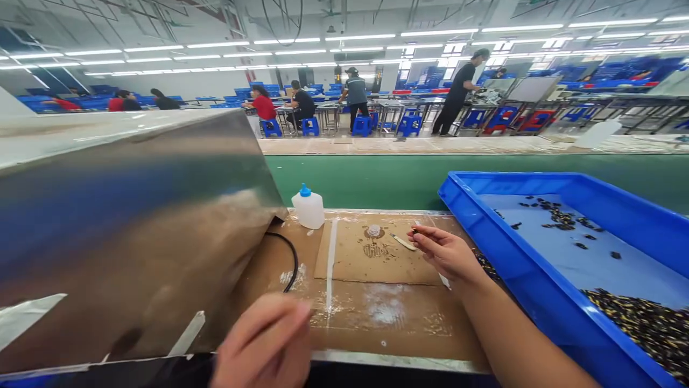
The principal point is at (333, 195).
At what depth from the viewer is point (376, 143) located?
118.6 cm

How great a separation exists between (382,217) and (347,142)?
0.907 meters

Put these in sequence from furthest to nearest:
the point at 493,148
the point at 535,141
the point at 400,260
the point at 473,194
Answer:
the point at 535,141
the point at 493,148
the point at 473,194
the point at 400,260

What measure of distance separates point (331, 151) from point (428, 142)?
0.733m

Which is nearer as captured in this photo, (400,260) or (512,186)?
(400,260)

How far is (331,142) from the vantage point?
49.19 inches

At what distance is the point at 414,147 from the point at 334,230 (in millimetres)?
1004

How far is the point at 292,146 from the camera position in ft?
4.029

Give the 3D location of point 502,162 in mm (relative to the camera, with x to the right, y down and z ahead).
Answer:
(882, -230, 877)

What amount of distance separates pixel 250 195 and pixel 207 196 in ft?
0.263

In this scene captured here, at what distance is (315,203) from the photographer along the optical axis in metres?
0.440

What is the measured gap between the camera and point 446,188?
1.892ft

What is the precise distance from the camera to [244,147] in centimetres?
32.9

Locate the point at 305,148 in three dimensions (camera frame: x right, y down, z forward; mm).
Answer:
(-194, -428, 1161)

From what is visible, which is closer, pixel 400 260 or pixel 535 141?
pixel 400 260

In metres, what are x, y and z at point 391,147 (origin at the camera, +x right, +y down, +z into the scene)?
(0.385, -0.415, 1.113)

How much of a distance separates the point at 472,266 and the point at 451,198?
33.2 cm

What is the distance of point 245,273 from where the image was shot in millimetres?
409

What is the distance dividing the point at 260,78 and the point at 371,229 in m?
8.303

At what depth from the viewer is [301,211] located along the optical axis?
0.442 metres

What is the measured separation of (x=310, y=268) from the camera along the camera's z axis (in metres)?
0.407

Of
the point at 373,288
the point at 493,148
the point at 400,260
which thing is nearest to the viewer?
the point at 373,288
